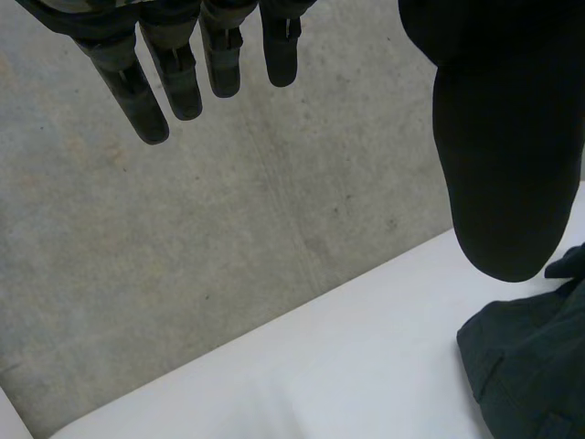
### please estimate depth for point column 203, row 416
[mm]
540 mm

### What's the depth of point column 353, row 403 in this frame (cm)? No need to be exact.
47 cm

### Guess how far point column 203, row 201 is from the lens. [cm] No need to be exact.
67 cm

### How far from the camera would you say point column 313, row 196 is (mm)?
737 mm

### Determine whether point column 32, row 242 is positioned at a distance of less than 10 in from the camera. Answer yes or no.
no

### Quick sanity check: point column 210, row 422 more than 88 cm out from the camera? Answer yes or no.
no

